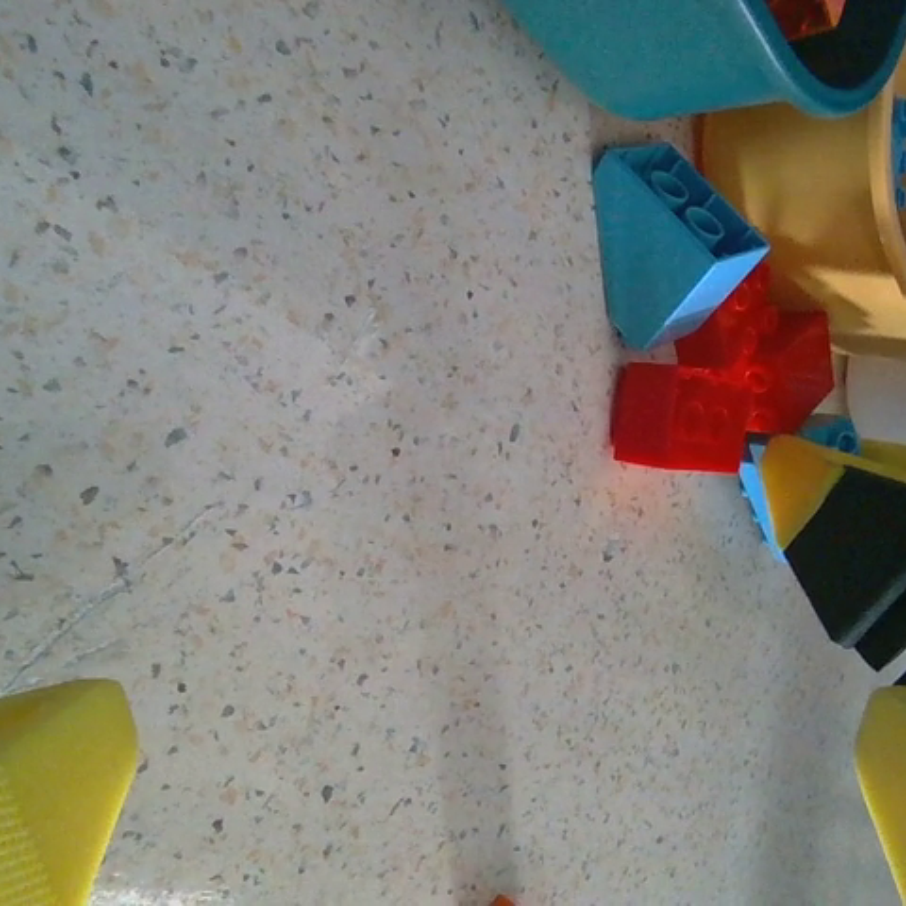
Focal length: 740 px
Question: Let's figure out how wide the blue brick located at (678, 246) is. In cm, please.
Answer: 5.1cm

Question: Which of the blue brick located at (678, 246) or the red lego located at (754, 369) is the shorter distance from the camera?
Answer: the blue brick

